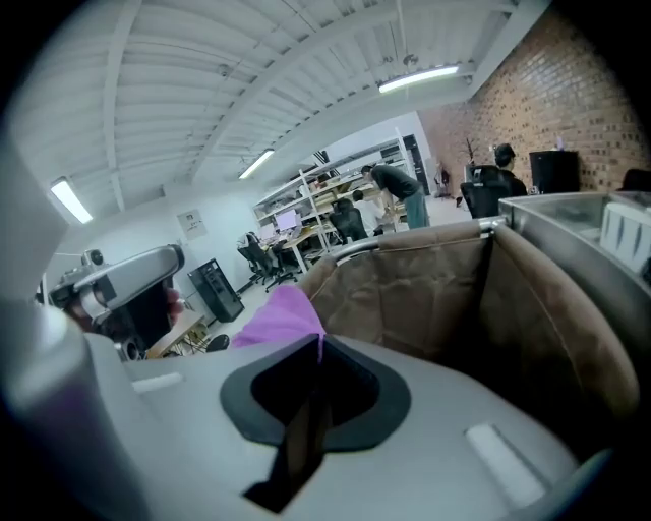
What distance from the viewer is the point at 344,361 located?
80 mm

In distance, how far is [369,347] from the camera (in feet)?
0.279

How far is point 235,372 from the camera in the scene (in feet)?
0.167

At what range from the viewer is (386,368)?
0.061 metres

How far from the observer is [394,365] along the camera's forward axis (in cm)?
6.3

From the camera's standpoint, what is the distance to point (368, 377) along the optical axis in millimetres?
62

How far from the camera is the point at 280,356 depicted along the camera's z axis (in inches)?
2.78

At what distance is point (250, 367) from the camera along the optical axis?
0.057m
